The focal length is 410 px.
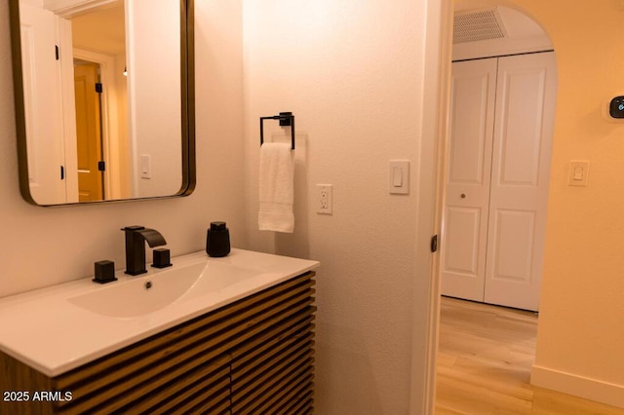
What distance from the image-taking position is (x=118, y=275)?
1.33 metres

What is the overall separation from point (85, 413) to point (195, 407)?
0.32m

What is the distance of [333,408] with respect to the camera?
1740 mm

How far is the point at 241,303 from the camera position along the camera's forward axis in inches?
46.8

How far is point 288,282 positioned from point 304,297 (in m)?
0.13

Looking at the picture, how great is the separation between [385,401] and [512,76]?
9.48ft

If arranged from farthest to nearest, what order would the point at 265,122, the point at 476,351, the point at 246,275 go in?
the point at 476,351, the point at 265,122, the point at 246,275

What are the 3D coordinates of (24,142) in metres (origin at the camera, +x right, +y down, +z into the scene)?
(-0.79, -0.18, 1.12)

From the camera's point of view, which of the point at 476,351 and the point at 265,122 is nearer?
the point at 265,122

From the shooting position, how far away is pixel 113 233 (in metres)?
1.37

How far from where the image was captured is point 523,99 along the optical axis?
11.0 feet

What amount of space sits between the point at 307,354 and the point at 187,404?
59cm

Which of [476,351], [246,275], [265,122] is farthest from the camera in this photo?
[476,351]

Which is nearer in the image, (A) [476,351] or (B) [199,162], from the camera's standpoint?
(B) [199,162]

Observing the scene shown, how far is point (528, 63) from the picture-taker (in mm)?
3307

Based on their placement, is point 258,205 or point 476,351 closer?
point 258,205

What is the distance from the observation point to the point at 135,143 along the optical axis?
1452mm

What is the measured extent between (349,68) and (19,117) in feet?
3.61

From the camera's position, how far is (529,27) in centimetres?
315

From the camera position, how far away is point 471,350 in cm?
279

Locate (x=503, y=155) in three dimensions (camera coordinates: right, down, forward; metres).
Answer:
(1.62, -0.44, 3.47)

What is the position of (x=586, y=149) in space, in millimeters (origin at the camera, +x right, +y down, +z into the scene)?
(1453, -307, 2170)

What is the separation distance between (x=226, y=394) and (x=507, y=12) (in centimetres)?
305
